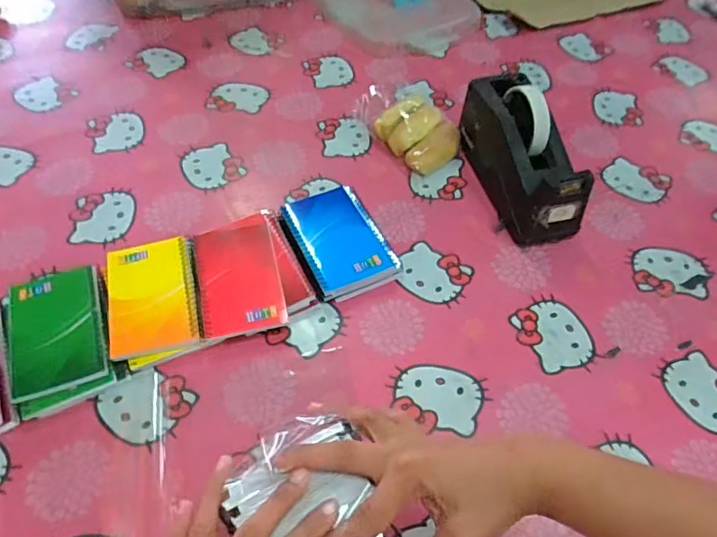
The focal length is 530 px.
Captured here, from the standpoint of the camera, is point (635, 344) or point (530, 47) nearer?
point (635, 344)

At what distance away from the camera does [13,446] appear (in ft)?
1.514

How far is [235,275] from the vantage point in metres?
0.553

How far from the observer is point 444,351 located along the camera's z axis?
53.4 cm

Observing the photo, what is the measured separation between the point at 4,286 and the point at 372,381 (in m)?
0.400

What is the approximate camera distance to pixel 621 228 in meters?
0.644

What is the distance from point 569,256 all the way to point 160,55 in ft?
2.176

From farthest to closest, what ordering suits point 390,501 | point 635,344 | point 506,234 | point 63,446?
point 506,234 > point 635,344 > point 63,446 > point 390,501

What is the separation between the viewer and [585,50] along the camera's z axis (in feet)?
2.829

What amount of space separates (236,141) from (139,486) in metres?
0.440

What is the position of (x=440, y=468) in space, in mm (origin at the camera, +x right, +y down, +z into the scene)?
(47, 117, 308)

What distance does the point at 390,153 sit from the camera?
69.7 cm

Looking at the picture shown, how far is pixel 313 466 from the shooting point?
32.7 centimetres

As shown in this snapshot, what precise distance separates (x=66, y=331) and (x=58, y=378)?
0.046 meters

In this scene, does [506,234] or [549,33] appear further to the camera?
[549,33]

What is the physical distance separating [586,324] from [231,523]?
1.357 feet

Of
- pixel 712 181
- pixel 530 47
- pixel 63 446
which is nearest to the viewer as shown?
pixel 63 446

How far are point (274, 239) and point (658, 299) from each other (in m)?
0.424

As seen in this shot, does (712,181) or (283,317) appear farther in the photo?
(712,181)

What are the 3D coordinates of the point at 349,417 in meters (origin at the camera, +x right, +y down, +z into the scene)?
(-0.006, 0.102, 0.363)

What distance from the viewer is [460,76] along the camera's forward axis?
0.808 m

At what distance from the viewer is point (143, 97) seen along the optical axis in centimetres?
75.2

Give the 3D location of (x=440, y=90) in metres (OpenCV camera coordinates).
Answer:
(0.123, -0.265, 0.788)
